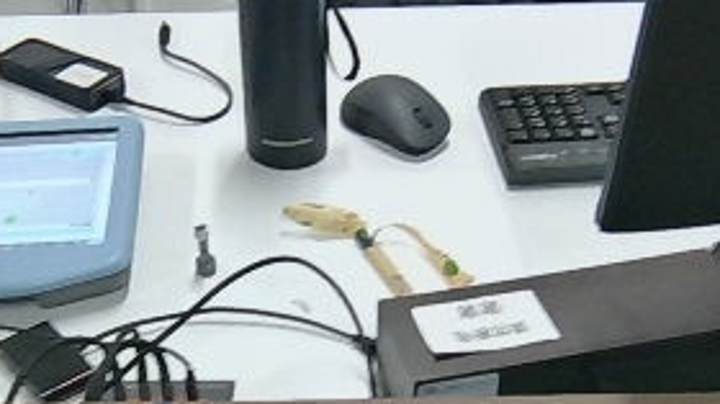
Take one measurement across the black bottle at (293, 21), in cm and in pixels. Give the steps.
Actual size ≈ 6.5 cm
Edges: (240, 21), (325, 21)
Size in the image = 325 - 240 = 85 px
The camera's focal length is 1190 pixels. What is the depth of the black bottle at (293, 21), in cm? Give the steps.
Depth = focal length × actual size / size in the image = 1190 × 6.5 / 85 = 91.0 cm
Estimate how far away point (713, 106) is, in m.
0.633
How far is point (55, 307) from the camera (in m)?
0.857
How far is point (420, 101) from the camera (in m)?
1.015
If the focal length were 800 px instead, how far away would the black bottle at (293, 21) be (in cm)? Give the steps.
Depth = focal length × actual size / size in the image = 800 × 6.5 / 85 = 61.2 cm
